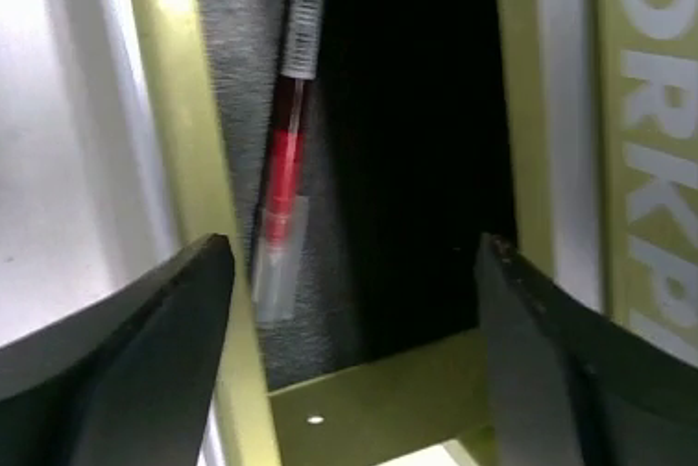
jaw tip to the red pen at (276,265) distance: 10.2 cm
